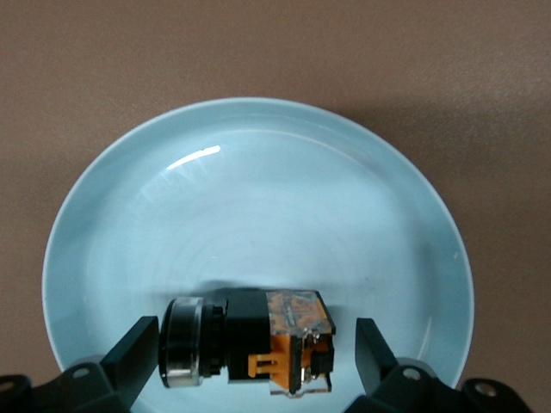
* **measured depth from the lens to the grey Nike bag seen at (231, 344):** not in this picture
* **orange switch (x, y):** (258, 340)
